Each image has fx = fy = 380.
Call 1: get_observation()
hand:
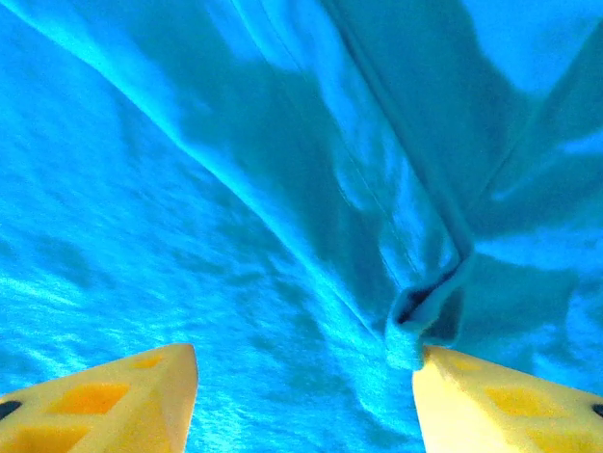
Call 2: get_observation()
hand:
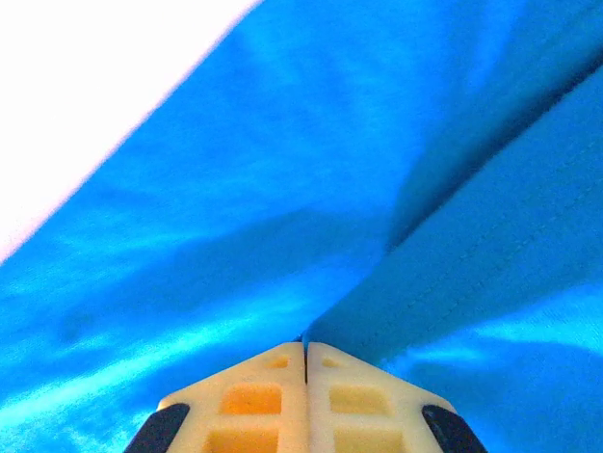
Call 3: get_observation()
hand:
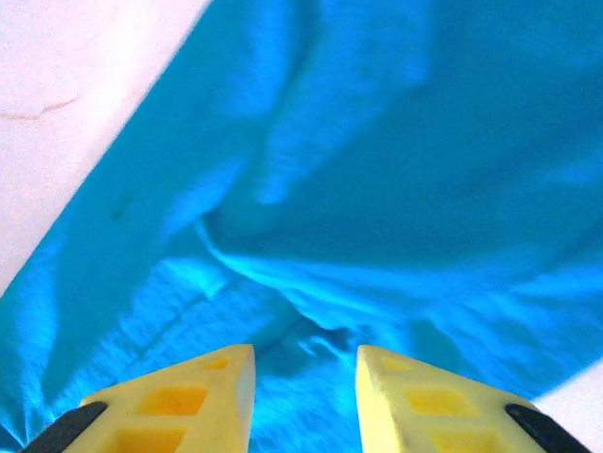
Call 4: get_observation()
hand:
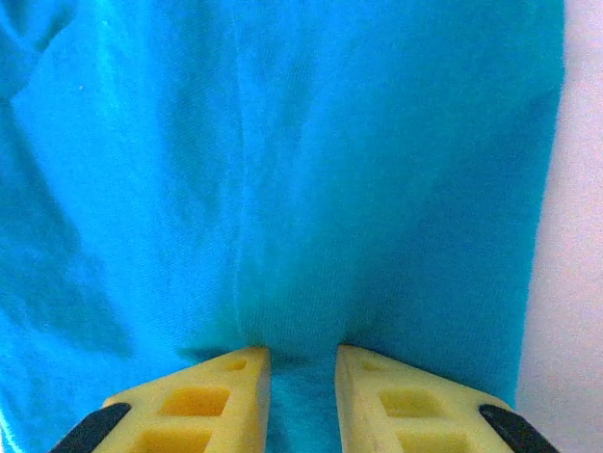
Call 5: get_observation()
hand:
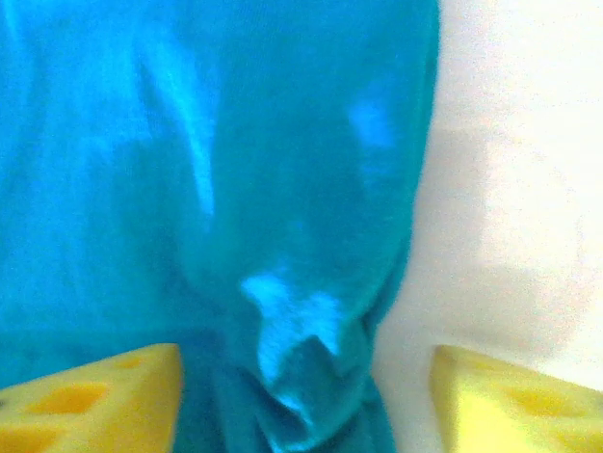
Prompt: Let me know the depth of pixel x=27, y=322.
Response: 0.116 m

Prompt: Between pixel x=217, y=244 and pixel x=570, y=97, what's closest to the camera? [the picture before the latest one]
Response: Pixel x=570, y=97

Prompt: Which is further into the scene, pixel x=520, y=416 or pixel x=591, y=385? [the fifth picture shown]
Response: Pixel x=591, y=385

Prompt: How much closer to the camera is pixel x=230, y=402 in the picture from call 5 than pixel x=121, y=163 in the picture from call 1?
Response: 0.022 m

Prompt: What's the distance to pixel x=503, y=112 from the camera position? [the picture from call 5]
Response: 0.093 m

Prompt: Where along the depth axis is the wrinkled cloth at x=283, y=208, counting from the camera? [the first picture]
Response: 0.107 m

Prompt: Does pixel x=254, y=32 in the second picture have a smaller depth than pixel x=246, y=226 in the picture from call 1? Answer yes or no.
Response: Yes

